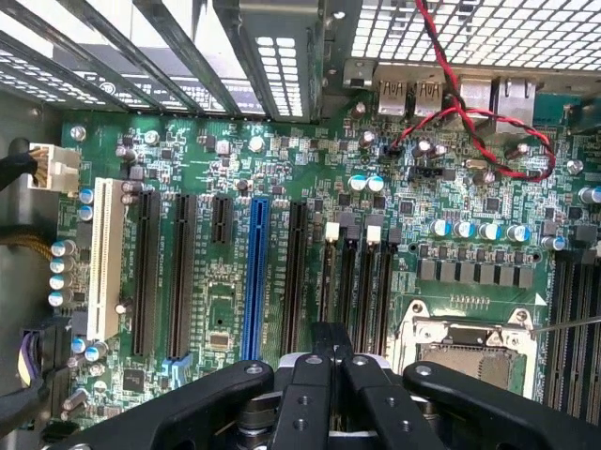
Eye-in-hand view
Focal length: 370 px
Prompt: Please report the distance between the lens and the motherboard at (282, 187). Measure in millimeters. Leave out the unit.
Response: 202

Prompt: In this picture, how far from the camera is point (411, 348), in millimeters? Leave out the unit.
Response: 201

Prompt: How far is point (312, 96) from me, looking through this camera, in millimeters? Leave out the unit.
Response: 159

